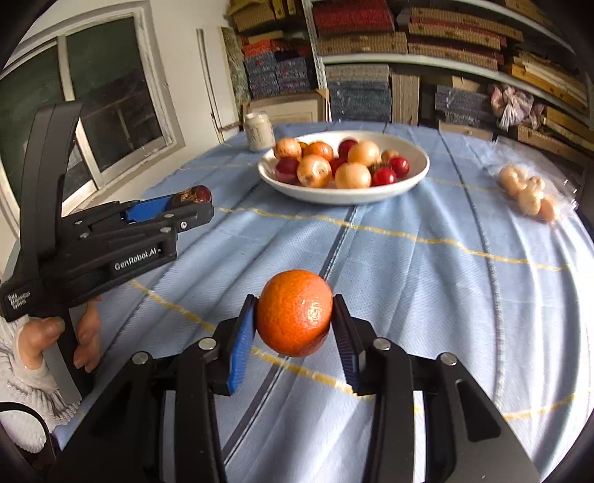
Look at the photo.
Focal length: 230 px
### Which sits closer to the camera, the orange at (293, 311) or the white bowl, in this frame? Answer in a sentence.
That's the orange.

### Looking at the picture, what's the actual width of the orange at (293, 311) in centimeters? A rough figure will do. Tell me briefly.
Somewhere near 4 centimeters.

